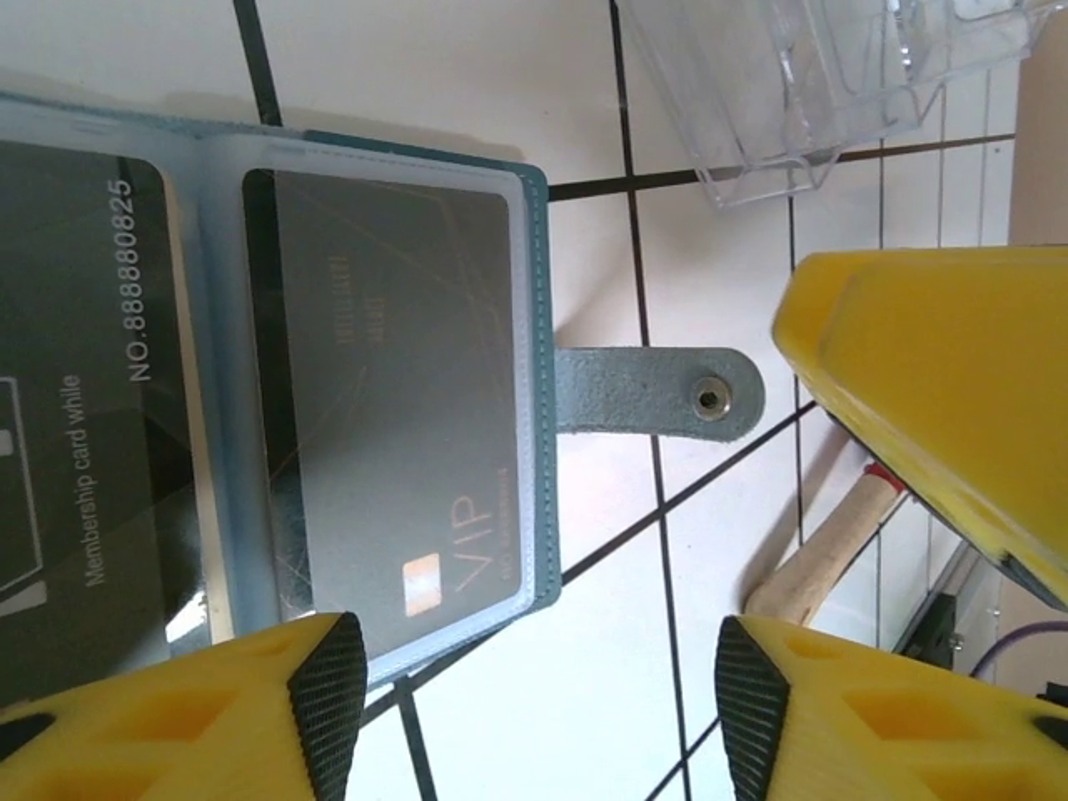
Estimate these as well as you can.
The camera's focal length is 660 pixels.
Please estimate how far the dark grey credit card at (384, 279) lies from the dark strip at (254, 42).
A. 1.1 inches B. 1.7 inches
B
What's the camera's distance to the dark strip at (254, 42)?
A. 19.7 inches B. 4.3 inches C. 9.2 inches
B
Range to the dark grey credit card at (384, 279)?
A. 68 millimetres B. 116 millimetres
B
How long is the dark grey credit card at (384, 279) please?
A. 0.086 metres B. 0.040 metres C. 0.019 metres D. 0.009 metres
A
